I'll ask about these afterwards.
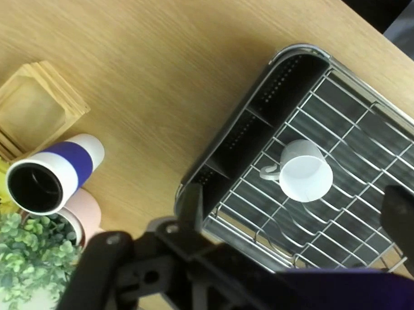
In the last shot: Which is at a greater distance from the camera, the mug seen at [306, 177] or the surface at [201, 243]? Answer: It's the mug seen at [306, 177].
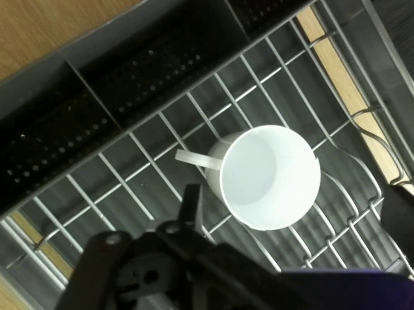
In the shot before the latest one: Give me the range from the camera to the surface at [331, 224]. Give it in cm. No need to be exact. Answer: Somewhere near 59 cm.
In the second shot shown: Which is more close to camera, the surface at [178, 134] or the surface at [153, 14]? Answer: the surface at [153, 14]
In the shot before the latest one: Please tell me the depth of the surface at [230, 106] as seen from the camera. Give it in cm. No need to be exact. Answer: Approximately 57 cm.
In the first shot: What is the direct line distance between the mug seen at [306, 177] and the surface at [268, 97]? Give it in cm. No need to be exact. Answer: About 14 cm apart.
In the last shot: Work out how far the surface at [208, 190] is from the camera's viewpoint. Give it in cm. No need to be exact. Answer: Depth: 32 cm.
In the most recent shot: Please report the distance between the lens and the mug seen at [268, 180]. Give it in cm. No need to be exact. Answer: The camera is 30 cm from the mug seen at [268, 180].
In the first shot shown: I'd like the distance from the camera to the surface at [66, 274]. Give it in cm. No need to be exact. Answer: 54 cm.
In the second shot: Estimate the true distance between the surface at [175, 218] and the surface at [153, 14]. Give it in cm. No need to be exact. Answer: approx 18 cm
